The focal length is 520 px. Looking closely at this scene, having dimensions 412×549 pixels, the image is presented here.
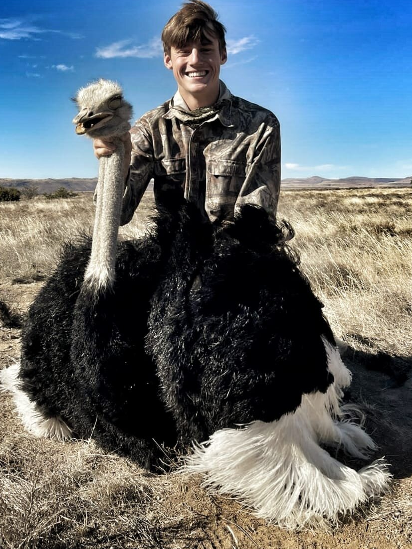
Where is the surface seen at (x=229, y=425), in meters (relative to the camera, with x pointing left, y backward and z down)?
(-0.10, -2.23, 0.65)

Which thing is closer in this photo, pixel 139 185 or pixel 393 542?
pixel 393 542

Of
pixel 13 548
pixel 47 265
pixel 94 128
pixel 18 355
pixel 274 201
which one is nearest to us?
pixel 13 548

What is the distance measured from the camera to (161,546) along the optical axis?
2103 mm

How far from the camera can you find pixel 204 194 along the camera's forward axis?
337 centimetres

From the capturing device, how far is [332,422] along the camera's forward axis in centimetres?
266

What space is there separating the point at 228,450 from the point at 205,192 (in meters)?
1.69

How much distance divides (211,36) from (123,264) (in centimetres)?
155

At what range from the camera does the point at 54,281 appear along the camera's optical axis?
269cm

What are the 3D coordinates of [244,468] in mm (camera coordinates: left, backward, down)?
(-166, -2269, 848)

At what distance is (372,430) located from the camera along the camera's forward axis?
3.13 meters

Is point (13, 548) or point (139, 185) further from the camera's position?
point (139, 185)

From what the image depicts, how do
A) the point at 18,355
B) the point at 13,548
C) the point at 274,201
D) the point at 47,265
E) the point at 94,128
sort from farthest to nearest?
the point at 47,265
the point at 18,355
the point at 274,201
the point at 94,128
the point at 13,548

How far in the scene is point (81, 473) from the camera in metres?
2.51

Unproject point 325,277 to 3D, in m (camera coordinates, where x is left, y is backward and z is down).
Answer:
(-1.46, -6.34, 0.03)

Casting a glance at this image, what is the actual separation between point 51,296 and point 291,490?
148 centimetres

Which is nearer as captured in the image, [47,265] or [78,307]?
[78,307]

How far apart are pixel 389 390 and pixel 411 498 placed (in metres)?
1.34

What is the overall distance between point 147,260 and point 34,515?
3.89 ft

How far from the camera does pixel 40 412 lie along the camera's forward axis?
2.85 metres

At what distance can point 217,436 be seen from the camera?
223 centimetres

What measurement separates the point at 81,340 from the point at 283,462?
1.04 meters

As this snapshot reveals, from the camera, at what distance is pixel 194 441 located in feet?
7.86
